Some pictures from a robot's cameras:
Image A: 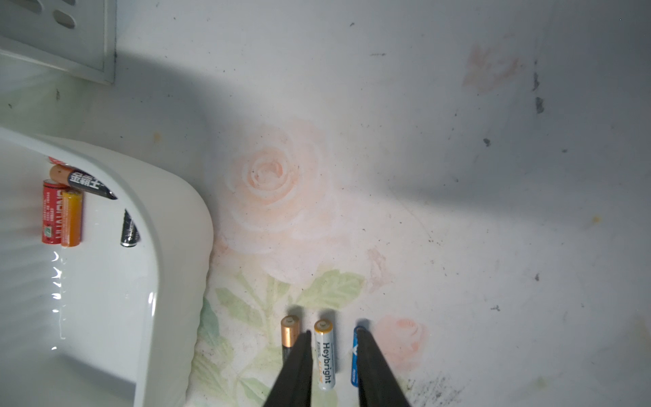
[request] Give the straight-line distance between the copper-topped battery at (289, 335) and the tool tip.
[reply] about 9.0 centimeters
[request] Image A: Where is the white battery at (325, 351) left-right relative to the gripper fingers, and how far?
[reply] 0.2 centimeters left
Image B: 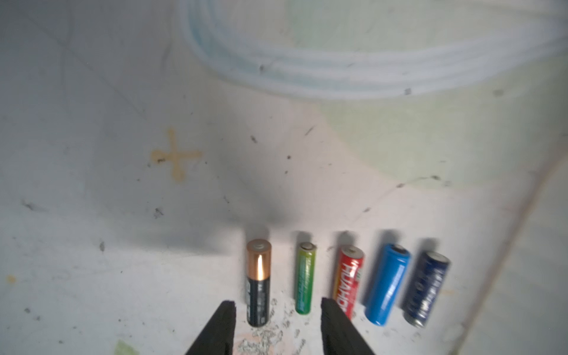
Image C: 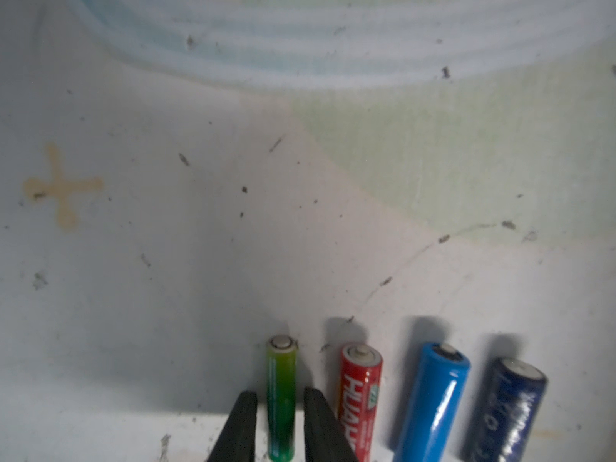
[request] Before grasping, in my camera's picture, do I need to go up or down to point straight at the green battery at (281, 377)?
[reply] up
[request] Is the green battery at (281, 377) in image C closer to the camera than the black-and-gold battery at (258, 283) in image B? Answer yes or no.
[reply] yes
